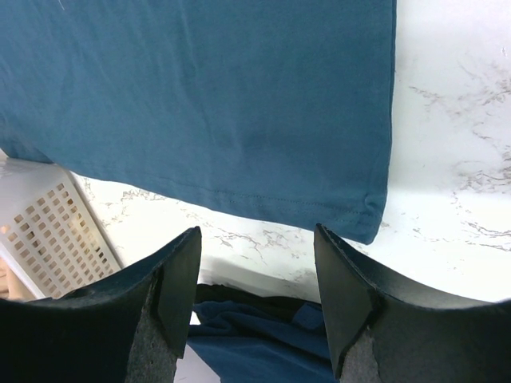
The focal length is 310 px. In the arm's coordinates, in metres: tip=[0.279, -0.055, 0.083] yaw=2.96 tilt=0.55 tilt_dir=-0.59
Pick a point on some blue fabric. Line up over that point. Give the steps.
Blue fabric: pixel (245, 108)
Where the gripper would land: (312, 161)
Error right in the image ≈ -0.047 m
Error up in the image ≈ 0.026 m
Image right, in the arm's axes = (cos(yaw), sin(yaw)) = (cos(2.96), sin(2.96)) = (-0.984, 0.181)
Image up, in the arm's axes = (-sin(yaw), cos(yaw)) = (-0.181, -0.984)
Move = error right × image right + error up × image up = -0.047 × (-0.984, 0.181) + 0.026 × (-0.181, -0.984) = (0.042, -0.034) m
Target = tip + move = (0.279, -0.055) + (0.042, -0.034) = (0.321, -0.089) m
Distance to move = √(0.042² + (-0.034)²) = 0.054 m
Lined up before the move (within 0.02 m)? 0.054 ≥ 0.02, so no
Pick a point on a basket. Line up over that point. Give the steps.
Basket: pixel (53, 246)
Where the gripper would land: (312, 161)
Error right in the image ≈ -0.251 m
Error up in the image ≈ -0.146 m
Image right, in the arm's axes = (cos(yaw), sin(yaw)) = (cos(2.96), sin(2.96)) = (-0.984, 0.181)
Image up, in the arm's axes = (-sin(yaw), cos(yaw)) = (-0.181, -0.984)
Move = error right × image right + error up × image up = -0.251 × (-0.984, 0.181) + (-0.146) × (-0.181, -0.984) = (0.273, 0.098) m
Target = tip + move = (0.279, -0.055) + (0.273, 0.098) = (0.552, 0.043) m
Distance to move = √(0.273² + 0.098²) = 0.290 m
Lined up before the move (within 0.02 m)? 0.290 ≥ 0.02, so no
